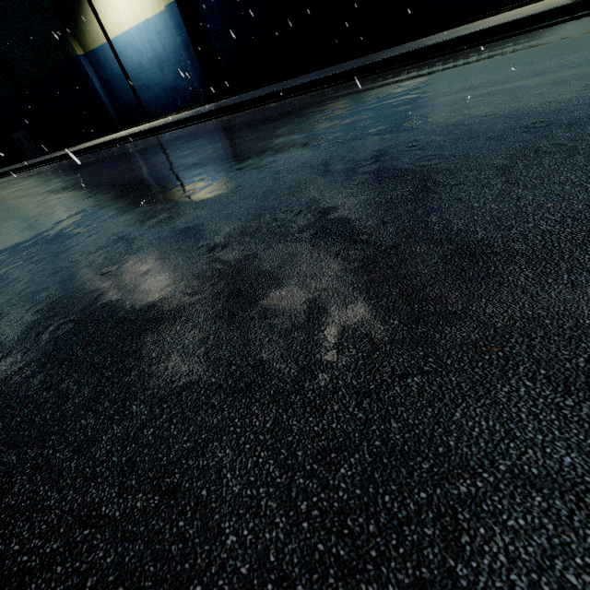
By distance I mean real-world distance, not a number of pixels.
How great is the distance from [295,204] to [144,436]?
1.83 meters

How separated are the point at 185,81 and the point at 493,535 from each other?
85.2ft

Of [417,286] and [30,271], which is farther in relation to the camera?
[30,271]

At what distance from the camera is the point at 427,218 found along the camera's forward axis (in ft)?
5.34

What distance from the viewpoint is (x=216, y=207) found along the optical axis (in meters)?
2.75

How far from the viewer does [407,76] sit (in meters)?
6.27

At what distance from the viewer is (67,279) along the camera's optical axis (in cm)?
233

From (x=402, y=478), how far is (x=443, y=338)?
476 mm

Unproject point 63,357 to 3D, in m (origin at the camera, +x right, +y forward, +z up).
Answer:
(-1.19, 1.51, -0.32)

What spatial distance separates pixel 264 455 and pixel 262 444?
0.11 feet

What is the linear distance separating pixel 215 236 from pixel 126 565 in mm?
1867

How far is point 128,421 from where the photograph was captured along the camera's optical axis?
1079mm

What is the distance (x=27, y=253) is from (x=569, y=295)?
453 cm

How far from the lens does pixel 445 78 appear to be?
482cm

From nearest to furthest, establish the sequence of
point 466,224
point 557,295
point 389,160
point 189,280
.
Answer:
point 557,295 → point 466,224 → point 189,280 → point 389,160

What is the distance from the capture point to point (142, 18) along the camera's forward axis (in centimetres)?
1867

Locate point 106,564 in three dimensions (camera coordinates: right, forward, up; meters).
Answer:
(-0.48, 0.75, -0.68)

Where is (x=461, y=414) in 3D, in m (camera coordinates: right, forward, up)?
(0.45, 0.80, -0.32)

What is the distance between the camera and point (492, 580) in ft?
1.83

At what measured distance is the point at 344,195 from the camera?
7.13 ft

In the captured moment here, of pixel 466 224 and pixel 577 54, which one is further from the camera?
pixel 577 54

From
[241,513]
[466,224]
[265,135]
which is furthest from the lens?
[265,135]

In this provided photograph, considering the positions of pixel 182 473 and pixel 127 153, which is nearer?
pixel 182 473
